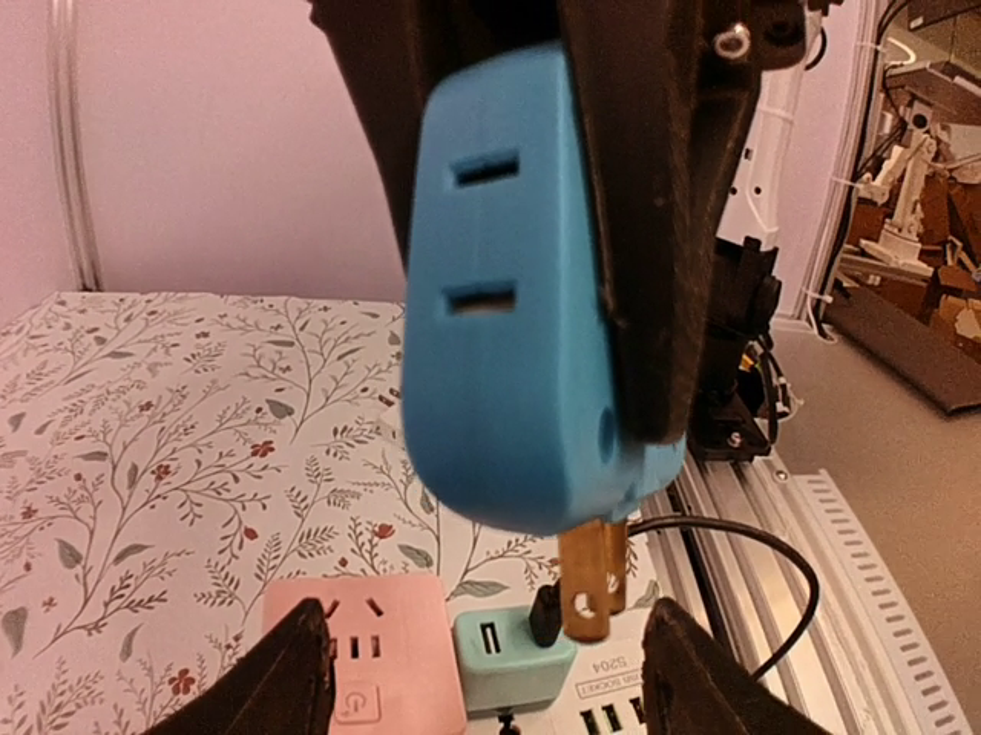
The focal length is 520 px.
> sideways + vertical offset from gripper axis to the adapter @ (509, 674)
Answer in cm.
0.7 cm right; 6.9 cm down
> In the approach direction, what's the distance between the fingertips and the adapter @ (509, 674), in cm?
about 3.0 cm
